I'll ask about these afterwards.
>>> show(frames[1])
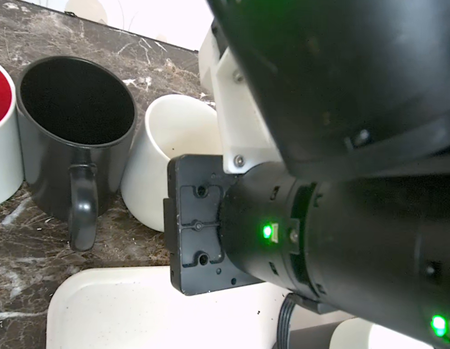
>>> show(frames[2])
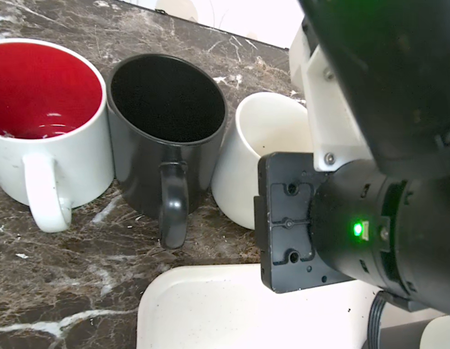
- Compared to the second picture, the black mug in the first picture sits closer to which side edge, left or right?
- left
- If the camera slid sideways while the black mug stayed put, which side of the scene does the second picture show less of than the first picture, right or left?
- right
